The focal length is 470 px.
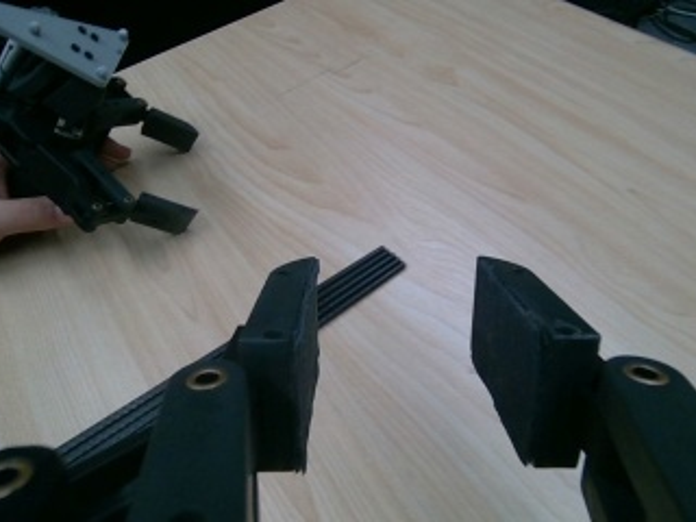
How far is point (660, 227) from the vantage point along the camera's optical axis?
308 millimetres

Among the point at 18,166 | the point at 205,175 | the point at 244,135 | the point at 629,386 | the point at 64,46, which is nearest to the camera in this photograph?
the point at 629,386

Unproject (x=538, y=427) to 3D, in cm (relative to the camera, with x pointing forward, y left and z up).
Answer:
(7.5, -3.1, -2.7)

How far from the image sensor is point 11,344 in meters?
0.300

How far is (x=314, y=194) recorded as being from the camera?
354 mm

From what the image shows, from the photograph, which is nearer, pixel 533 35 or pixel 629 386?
pixel 629 386

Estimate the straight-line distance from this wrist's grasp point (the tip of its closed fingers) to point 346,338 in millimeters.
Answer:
175

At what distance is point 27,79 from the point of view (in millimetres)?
270

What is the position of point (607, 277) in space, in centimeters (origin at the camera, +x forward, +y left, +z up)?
(29.0, -16.1, -1.0)

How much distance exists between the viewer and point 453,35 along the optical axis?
1.523ft

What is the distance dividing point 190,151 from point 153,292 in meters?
0.140

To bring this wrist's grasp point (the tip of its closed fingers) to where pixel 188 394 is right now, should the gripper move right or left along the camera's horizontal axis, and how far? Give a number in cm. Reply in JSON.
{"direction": "left", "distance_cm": 3.3}

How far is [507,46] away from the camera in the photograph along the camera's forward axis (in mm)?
445

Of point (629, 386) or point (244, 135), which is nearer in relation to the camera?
point (629, 386)

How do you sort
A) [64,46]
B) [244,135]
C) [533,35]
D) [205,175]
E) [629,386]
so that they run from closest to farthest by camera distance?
[629,386]
[64,46]
[205,175]
[244,135]
[533,35]

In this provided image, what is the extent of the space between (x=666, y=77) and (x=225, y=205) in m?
0.386

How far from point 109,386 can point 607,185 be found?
353 millimetres

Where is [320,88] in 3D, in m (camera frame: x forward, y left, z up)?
(0.433, 0.025, 0.158)

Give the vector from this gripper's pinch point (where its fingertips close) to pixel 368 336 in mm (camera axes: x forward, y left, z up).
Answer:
(169, -2, -38)

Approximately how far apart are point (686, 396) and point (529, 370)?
2.1 cm

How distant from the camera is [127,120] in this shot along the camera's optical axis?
0.357m

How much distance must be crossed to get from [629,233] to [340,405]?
0.219 meters

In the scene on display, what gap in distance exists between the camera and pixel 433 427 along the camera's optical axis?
9.74 inches

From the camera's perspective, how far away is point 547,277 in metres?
0.294

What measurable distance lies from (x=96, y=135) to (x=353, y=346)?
0.791 feet

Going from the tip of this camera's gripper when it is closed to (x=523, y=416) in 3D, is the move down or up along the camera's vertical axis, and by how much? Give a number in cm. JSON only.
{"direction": "down", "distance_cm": 1.9}

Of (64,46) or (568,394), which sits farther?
(64,46)
